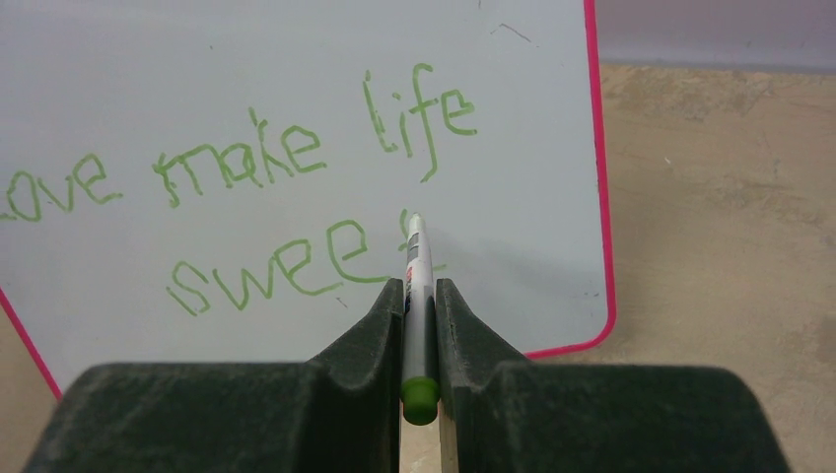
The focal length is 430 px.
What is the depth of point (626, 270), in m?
0.359
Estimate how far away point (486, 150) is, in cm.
25.8
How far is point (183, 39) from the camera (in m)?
0.239
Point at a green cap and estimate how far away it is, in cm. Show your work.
Location: (419, 388)
Edge pixels: (420, 376), (420, 425)
Apparent size = 425 - 376 = 49 px
Real size ~ 1.0 cm
Distance = focal length * real size / apparent size = 430 * 1.0 / 49 = 8.8 cm
